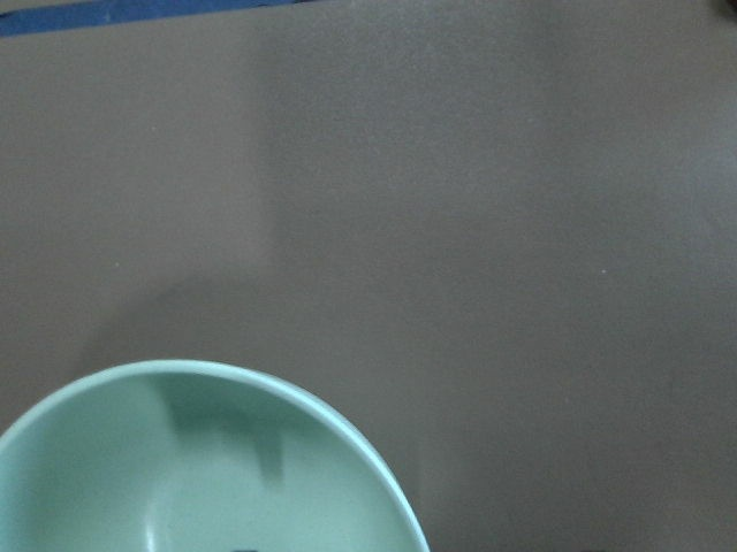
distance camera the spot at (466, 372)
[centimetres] About 18.8 cm
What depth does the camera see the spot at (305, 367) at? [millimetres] About 193 mm
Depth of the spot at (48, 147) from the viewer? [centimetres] About 20.5 cm
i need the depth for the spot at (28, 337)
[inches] About 8.0 in
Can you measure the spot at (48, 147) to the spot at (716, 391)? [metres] About 0.259 m
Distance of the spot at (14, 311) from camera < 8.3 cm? No
